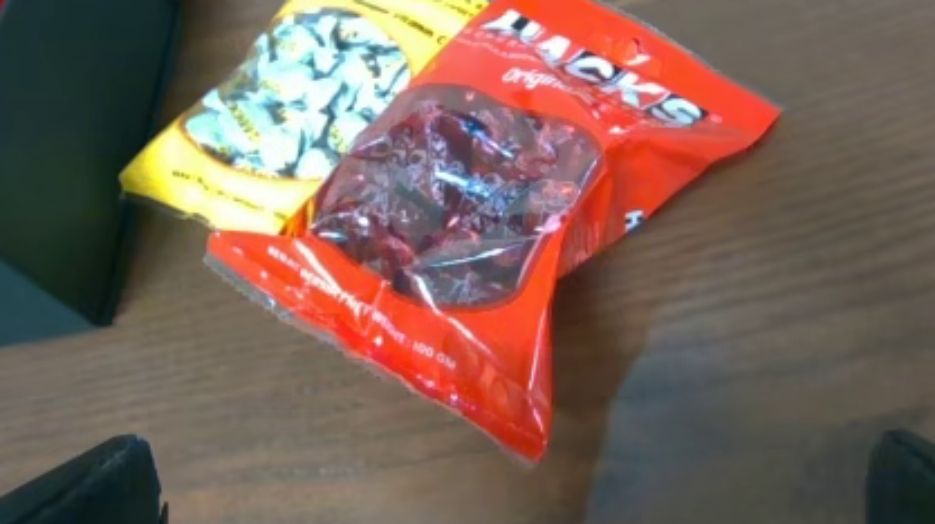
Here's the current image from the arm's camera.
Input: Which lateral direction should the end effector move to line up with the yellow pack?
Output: left
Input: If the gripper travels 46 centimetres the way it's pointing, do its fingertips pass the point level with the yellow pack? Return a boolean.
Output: true
